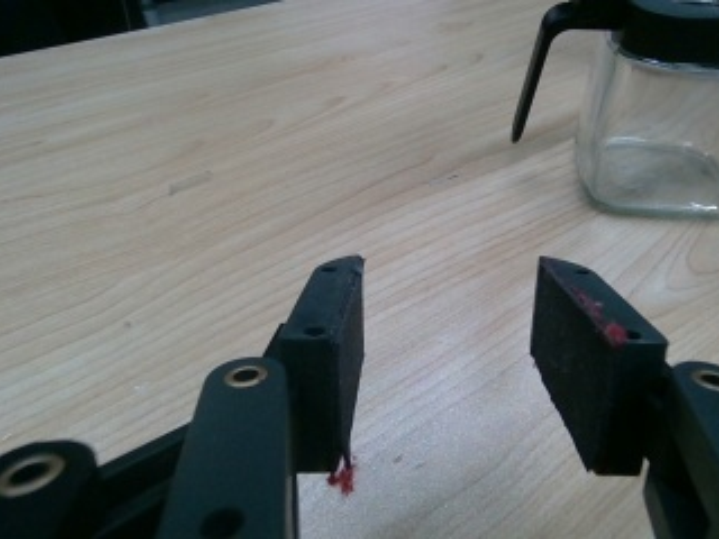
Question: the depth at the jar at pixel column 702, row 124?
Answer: Estimated at 6.7 inches.

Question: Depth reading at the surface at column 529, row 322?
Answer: Maybe 6.6 inches.

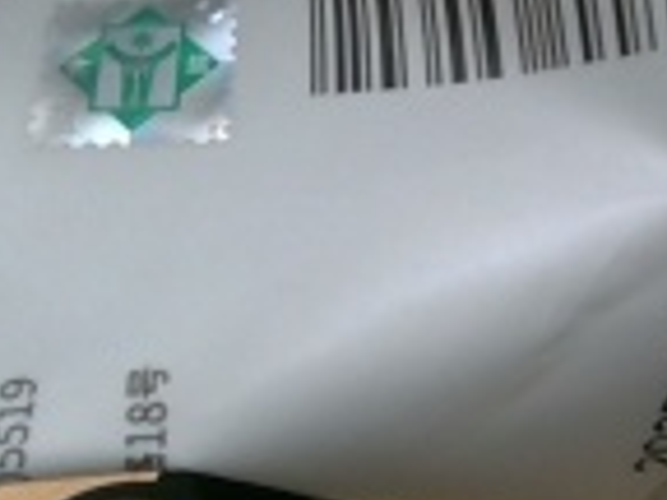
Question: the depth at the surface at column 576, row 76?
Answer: Estimated at 2.3 inches.

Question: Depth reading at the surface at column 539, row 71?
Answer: Maybe 2.4 inches.

